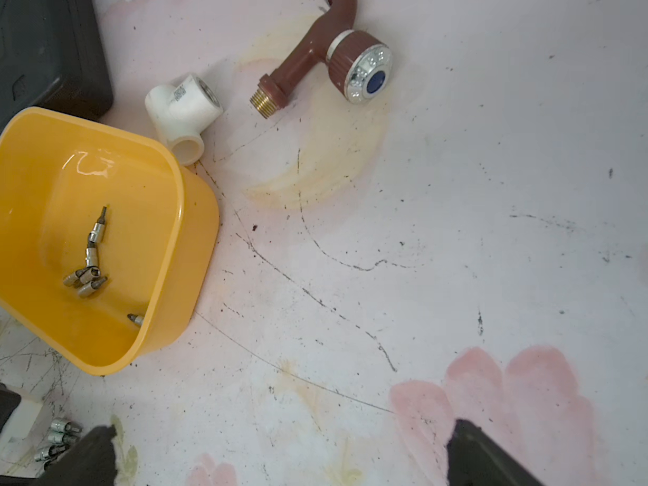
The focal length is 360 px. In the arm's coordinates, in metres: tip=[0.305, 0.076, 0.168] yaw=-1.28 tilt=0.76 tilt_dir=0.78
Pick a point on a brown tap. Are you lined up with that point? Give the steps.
Brown tap: pixel (354, 54)
Going straight down, the gripper lands at: (376, 367)
Gap right in the picture ≈ 0.002 m
Gap up in the picture ≈ 0.184 m
Picture right, in the arm's axes = (cos(yaw), sin(yaw)) = (cos(-1.28), sin(-1.28)) = (0.287, -0.958)
Picture up, in the arm's axes = (-sin(yaw), cos(yaw)) = (0.958, 0.287)
Move = gap right × picture right + gap up × picture up = 0.002 × (0.287, -0.958) + 0.184 × (0.958, 0.287) = (0.177, 0.051) m
New position = tip + move = (0.305, 0.076) + (0.177, 0.051) = (0.482, 0.127) m
Length of the move = √(0.177² + 0.051²) = 0.184 m
Lined up (within 0.02 m)? 0.184 ≥ 0.02, so no
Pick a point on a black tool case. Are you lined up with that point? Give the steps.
Black tool case: pixel (30, 58)
Going straight down, the gripper lands at: (376, 367)
Gap right in the picture ≈ -0.297 m
Gap up in the picture ≈ 0.250 m
Picture right, in the arm's axes = (cos(yaw), sin(yaw)) = (cos(-1.28), sin(-1.28)) = (0.287, -0.958)
Picture up, in the arm's axes = (-sin(yaw), cos(yaw)) = (0.958, 0.287)
Move = gap right × picture right + gap up × picture up = -0.297 × (0.287, -0.958) + 0.250 × (0.958, 0.287) = (0.154, 0.356) m
New position = tip + move = (0.305, 0.076) + (0.154, 0.356) = (0.459, 0.432) m
Length of the move = √(0.154² + 0.356²) = 0.388 m
Lined up (within 0.02 m)? 0.388 ≥ 0.02, so no
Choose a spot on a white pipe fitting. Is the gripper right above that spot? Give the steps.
White pipe fitting: pixel (182, 109)
Going straight down, the gripper lands at: (376, 367)
Gap right in the picture ≈ -0.139 m
Gap up in the picture ≈ 0.181 m
Picture right, in the arm's axes = (cos(yaw), sin(yaw)) = (cos(-1.28), sin(-1.28)) = (0.287, -0.958)
Picture up, in the arm's axes = (-sin(yaw), cos(yaw)) = (0.958, 0.287)
Move = gap right × picture right + gap up × picture up = -0.139 × (0.287, -0.958) + 0.181 × (0.958, 0.287) = (0.134, 0.185) m
New position = tip + move = (0.305, 0.076) + (0.134, 0.185) = (0.439, 0.261) m
Length of the move = √(0.134² + 0.185²) = 0.228 m
Lined up (within 0.02 m)? 0.228 ≥ 0.02, so no
